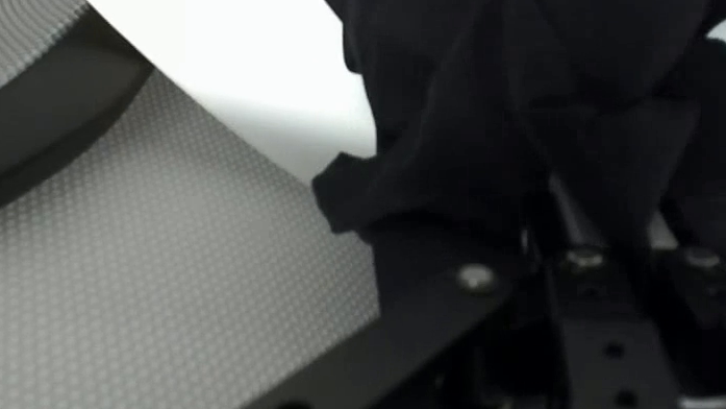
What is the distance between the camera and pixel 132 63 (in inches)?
12.53

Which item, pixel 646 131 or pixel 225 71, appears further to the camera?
pixel 225 71

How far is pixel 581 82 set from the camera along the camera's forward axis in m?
0.146

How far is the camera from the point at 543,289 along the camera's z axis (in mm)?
129

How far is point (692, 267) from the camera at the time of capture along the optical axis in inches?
4.87

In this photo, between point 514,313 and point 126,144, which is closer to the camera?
point 514,313

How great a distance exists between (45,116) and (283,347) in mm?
117

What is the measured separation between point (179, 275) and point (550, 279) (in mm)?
181

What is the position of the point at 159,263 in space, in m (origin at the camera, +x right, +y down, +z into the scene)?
(-0.069, 0.020, 0.277)

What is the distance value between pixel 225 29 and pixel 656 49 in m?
0.206

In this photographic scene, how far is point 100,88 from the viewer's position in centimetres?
30.5

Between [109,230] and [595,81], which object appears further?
[109,230]

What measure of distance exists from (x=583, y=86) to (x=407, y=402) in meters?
0.077

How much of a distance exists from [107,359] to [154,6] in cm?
14.1

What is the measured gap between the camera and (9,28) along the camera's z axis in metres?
0.318

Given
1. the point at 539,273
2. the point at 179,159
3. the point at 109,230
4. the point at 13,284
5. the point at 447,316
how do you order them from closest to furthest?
the point at 447,316
the point at 539,273
the point at 13,284
the point at 109,230
the point at 179,159

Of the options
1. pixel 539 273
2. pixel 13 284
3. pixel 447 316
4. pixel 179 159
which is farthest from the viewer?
pixel 179 159

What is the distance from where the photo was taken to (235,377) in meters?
0.257

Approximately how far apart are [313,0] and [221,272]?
10.8 cm

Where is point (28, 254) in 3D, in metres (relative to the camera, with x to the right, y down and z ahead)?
(-0.102, 0.015, 0.253)

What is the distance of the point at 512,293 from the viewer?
0.118 metres

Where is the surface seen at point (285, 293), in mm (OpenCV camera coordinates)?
(-28, 33, 299)

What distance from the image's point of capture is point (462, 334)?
0.354 feet
